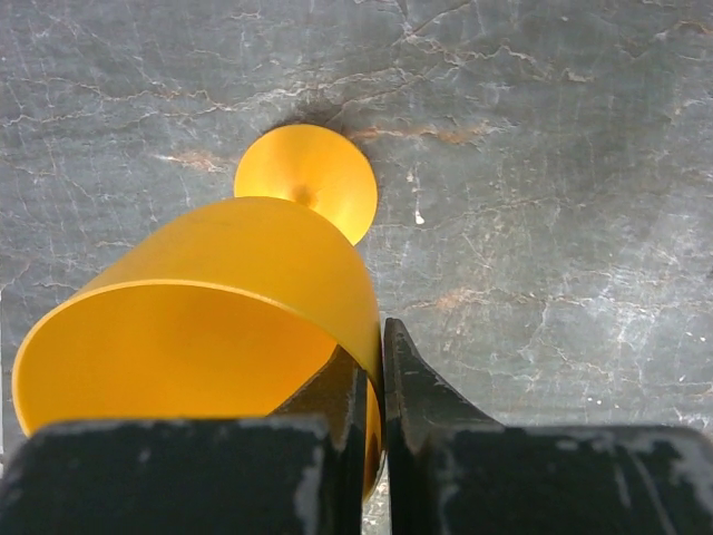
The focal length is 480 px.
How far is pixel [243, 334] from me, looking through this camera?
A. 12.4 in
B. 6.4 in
B
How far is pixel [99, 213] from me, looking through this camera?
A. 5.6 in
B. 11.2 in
B
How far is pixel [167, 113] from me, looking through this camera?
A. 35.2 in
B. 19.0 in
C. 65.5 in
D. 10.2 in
D
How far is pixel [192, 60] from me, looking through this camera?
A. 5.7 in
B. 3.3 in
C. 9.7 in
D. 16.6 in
C
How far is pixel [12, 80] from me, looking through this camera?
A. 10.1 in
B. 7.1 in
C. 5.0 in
A
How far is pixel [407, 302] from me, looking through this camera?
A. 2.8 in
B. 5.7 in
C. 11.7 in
C
